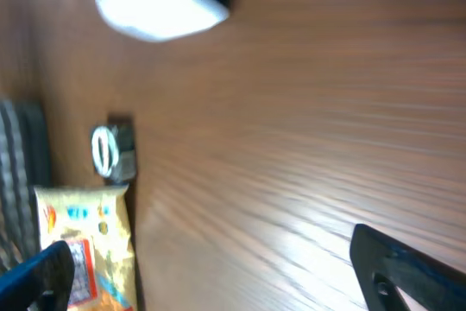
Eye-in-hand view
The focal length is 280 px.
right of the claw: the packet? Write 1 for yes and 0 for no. 0
